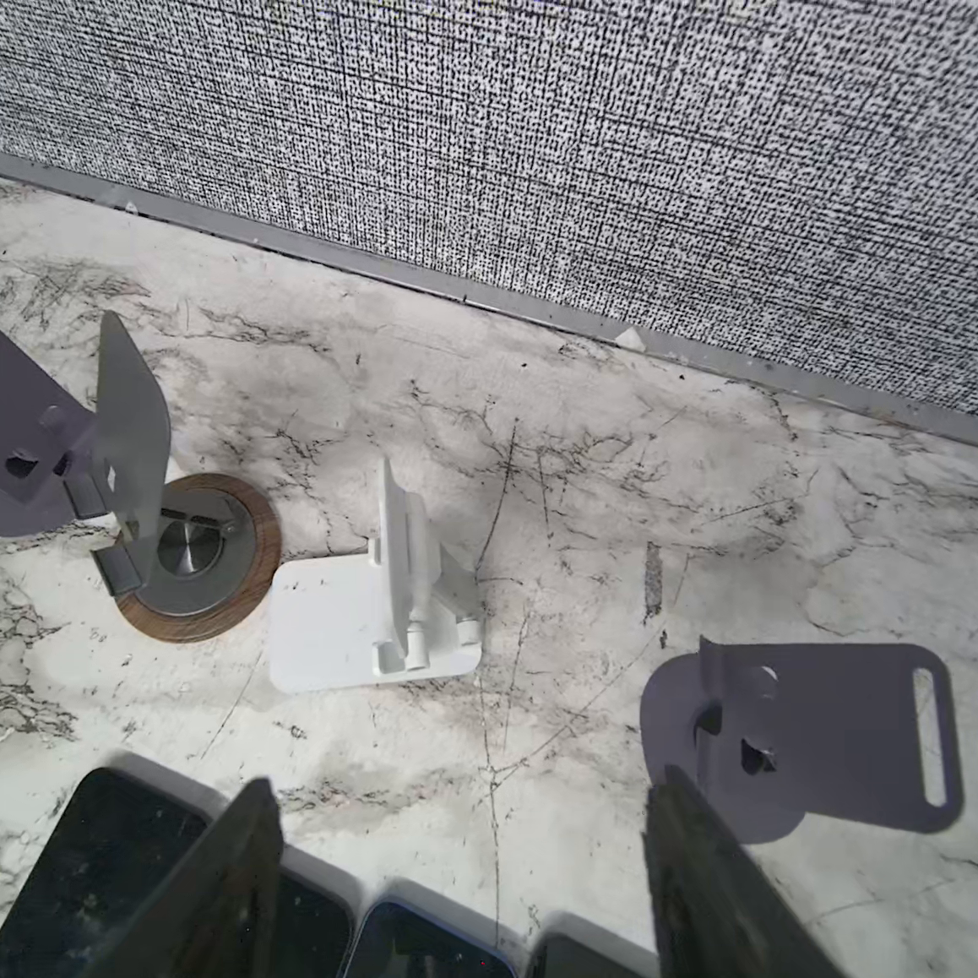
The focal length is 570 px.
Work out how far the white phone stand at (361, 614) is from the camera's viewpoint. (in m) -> About 0.305 metres from the camera.
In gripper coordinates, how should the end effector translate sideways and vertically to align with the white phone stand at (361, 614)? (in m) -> Shift 0.040 metres left and 0.107 metres down.
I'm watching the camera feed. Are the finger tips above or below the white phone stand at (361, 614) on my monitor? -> The finger tips appear below the white phone stand at (361, 614) in the picture.
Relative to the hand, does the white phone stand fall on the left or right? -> Left, as far as I can tell.
